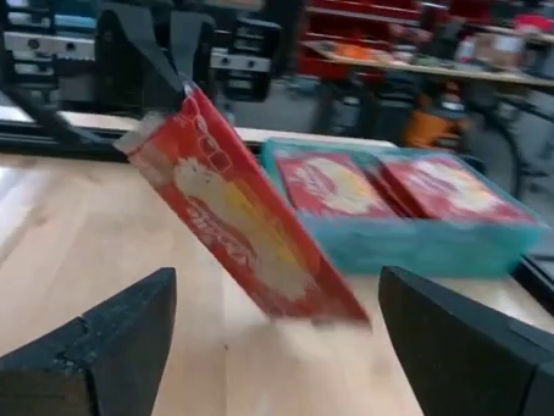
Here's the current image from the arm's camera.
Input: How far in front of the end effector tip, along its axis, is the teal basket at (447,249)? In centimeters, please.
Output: The teal basket at (447,249): 23.3cm.
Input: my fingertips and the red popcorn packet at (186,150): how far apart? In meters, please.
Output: About 0.115m from the red popcorn packet at (186,150).
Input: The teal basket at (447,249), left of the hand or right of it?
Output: Right for the teal basket at (447,249).
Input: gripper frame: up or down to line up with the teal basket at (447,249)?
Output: Go down.
